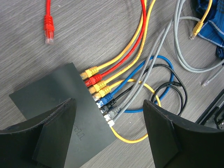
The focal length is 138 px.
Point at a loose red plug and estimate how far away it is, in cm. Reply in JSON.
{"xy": [49, 30], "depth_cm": 21.0}
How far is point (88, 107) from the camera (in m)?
0.224
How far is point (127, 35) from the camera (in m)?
0.280
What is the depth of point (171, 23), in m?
0.287
